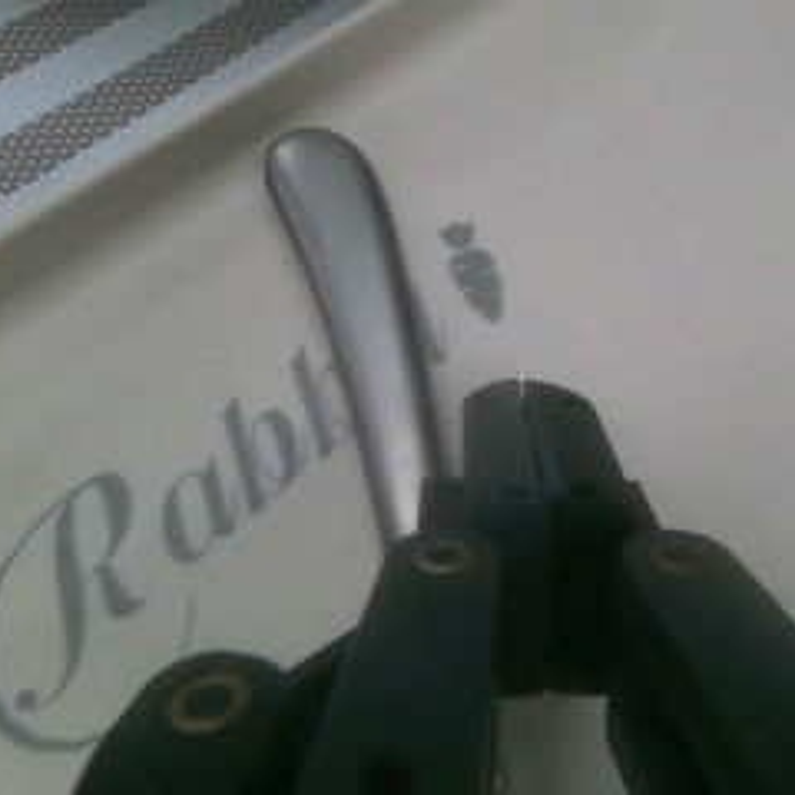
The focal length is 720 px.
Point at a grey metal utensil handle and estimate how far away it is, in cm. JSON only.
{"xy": [359, 283], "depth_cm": 11.7}
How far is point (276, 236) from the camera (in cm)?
12.3
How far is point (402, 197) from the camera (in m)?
0.128
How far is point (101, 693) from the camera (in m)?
0.096
